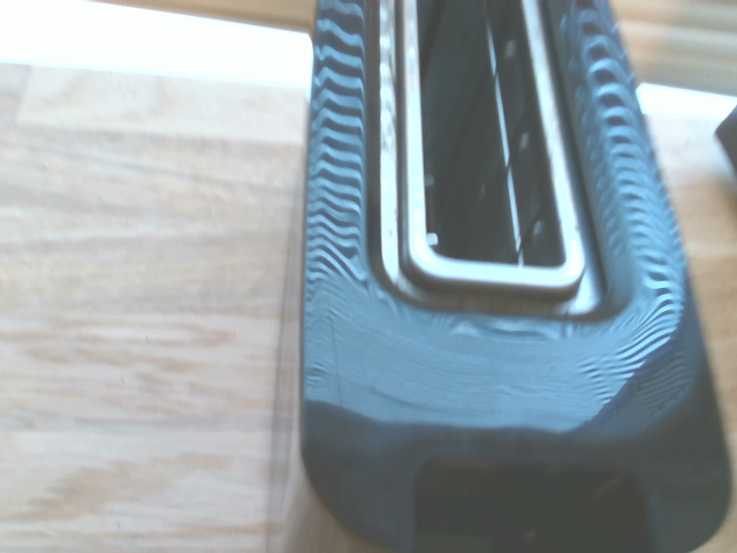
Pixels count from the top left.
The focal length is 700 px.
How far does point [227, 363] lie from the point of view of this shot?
~27.3 cm.

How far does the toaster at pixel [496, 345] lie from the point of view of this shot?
~12.9 cm.

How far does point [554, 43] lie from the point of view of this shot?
~18.2 cm.

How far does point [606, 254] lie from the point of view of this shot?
~14.7 cm.

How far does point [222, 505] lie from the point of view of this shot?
~24.5 cm.

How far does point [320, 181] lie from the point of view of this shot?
~14.5 cm.

